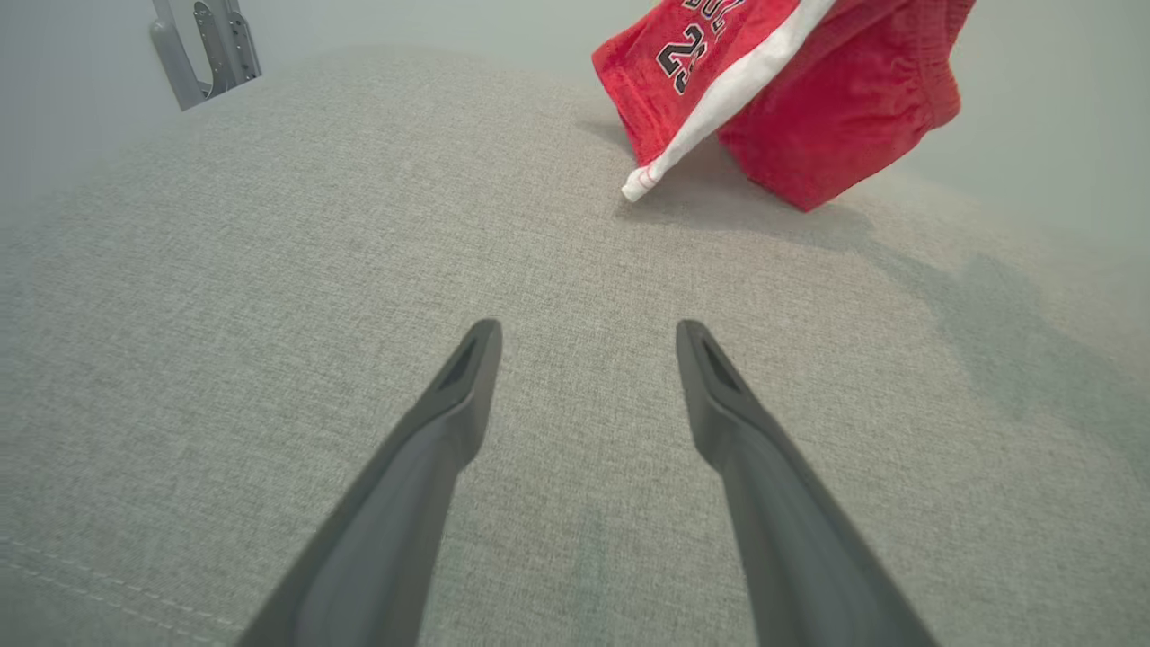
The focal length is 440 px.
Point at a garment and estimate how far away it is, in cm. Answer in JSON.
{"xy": [816, 79], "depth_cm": 22.2}
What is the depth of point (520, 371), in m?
0.174
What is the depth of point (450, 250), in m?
0.207
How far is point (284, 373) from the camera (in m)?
0.157
